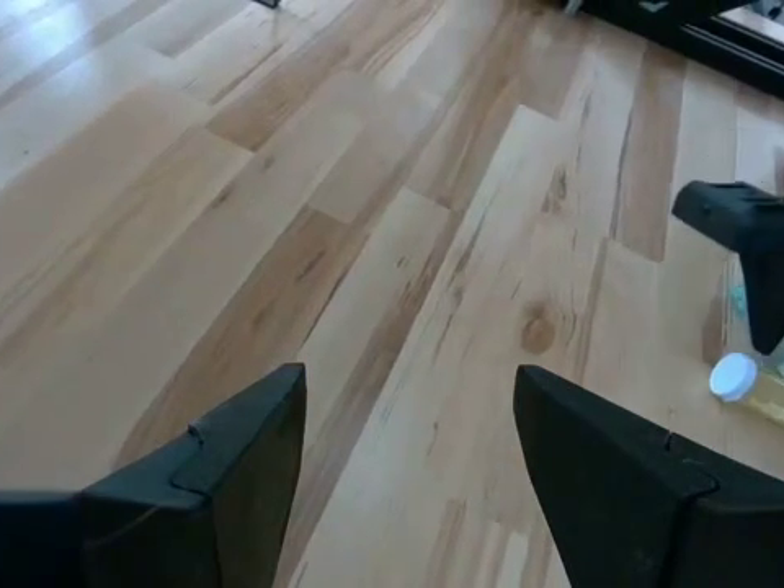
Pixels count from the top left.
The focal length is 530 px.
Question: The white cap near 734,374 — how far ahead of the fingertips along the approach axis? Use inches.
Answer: 6.4 in forward.

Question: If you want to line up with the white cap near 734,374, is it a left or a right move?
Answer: My answer: right.

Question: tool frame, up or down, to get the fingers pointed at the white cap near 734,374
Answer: Move down.

